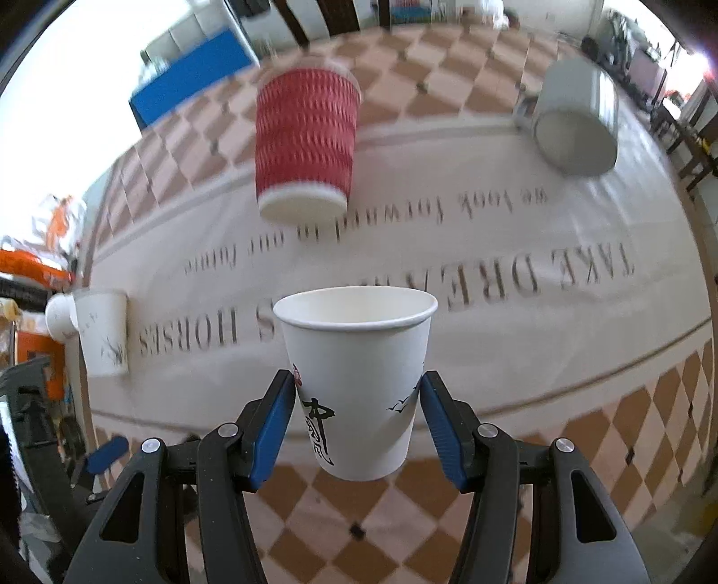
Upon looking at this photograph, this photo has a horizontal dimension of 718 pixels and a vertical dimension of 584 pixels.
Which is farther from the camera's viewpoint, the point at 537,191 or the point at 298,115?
the point at 537,191

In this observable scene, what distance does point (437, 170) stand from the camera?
0.673 feet

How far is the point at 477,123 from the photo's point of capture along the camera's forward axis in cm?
20.6

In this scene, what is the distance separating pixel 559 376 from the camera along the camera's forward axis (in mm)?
158

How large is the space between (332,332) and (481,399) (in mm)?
135

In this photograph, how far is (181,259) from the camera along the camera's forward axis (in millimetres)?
243

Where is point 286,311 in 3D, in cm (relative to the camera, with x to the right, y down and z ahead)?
(-2.8, 0.2, 10.9)

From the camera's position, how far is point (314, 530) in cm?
17.1

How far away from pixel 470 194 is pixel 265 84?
0.188m

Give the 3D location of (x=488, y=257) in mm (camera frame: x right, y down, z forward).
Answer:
(97, -35, 185)

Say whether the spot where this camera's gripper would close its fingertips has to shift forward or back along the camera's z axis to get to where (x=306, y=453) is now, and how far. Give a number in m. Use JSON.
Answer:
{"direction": "forward", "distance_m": 0.056}

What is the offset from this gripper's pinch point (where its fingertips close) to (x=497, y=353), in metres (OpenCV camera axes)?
(0.096, -0.003, 0.043)

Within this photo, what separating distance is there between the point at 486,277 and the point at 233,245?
21.3 cm

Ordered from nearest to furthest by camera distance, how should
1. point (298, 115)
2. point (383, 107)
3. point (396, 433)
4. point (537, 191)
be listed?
point (396, 433) → point (298, 115) → point (537, 191) → point (383, 107)

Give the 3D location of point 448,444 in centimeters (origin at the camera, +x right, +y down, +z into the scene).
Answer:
(2.9, 4.4, 7.7)

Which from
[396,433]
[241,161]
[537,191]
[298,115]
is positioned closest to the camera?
[396,433]

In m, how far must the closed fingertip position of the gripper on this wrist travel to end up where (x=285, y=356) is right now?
0.091

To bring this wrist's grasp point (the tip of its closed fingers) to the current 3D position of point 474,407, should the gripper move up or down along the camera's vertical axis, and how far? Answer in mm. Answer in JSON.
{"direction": "down", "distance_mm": 33}

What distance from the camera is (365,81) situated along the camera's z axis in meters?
0.241

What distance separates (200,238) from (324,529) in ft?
0.956

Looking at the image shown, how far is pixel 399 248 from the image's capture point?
19.9 cm

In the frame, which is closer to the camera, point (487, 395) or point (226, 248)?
point (487, 395)

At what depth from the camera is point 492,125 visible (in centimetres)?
20.3

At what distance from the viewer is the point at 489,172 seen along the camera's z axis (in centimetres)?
19.6

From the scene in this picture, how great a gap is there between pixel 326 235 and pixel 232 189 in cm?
12.6

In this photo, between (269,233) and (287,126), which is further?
(269,233)

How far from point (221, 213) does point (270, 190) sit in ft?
0.381
